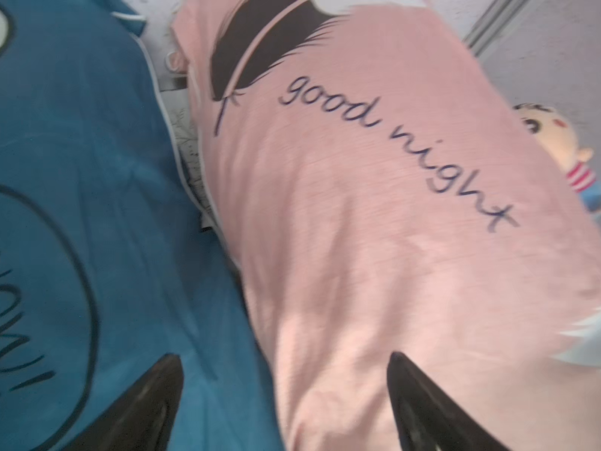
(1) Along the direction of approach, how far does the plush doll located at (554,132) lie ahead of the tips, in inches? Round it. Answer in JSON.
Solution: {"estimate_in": 10}
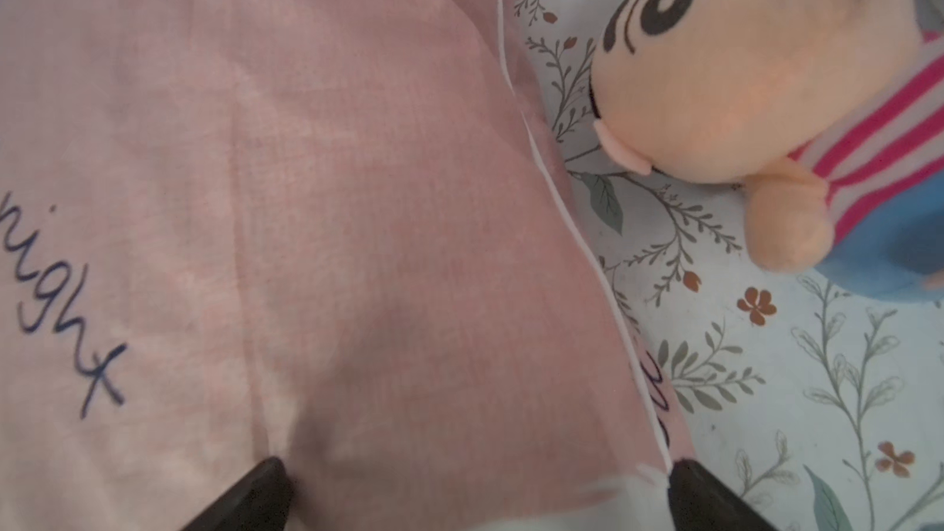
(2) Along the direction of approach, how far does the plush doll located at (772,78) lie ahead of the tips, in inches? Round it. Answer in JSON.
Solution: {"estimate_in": 3}
